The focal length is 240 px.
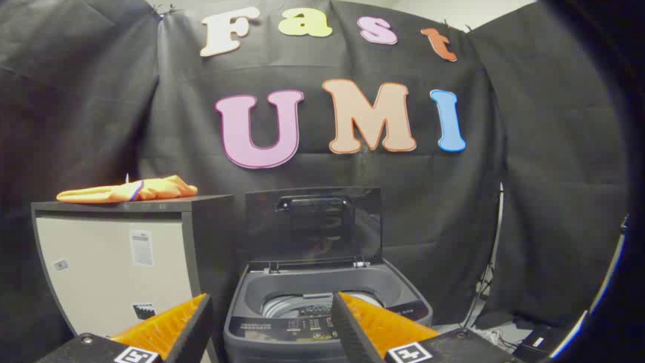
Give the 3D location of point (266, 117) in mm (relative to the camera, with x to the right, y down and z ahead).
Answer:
(-178, -247, 778)

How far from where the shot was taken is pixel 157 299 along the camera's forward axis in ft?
0.929

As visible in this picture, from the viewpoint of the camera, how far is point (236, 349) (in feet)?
0.882

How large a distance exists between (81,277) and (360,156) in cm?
86.1

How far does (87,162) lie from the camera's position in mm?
461

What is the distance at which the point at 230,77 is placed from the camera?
0.760 m

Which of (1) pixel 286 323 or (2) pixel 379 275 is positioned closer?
(1) pixel 286 323

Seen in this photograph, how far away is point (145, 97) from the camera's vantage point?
0.674 m

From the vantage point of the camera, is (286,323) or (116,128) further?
(116,128)

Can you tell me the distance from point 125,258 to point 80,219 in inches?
5.02

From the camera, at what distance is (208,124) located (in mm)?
745

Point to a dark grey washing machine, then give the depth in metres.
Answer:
(310,360), 0.271 metres

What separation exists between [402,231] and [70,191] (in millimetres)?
953

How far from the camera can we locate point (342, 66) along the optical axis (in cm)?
83.5

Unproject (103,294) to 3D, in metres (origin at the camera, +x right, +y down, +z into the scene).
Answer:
(-0.392, 0.238, 0.264)

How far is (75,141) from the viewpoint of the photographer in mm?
412

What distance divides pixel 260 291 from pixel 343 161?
52.5 cm

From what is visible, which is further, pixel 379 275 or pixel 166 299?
pixel 379 275

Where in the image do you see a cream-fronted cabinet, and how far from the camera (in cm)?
(116,270), 27.3 cm
